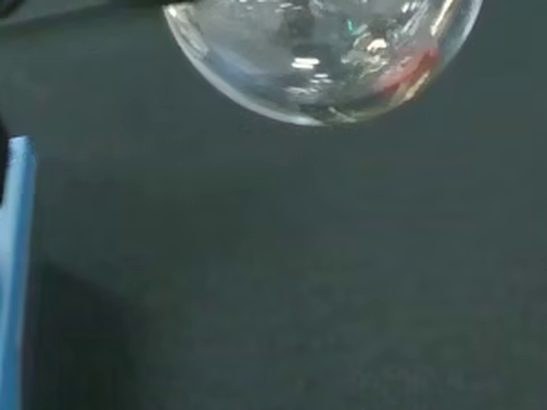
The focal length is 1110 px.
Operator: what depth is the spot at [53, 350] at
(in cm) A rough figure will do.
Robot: Around 39 centimetres
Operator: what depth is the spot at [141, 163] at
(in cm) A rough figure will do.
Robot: Around 45 centimetres
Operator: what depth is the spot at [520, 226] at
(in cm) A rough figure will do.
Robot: Around 39 centimetres
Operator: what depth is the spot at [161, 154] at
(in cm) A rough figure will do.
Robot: Around 45 centimetres
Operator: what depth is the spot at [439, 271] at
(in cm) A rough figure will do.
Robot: Around 39 centimetres
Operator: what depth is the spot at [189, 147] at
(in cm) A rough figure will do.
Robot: Around 45 centimetres
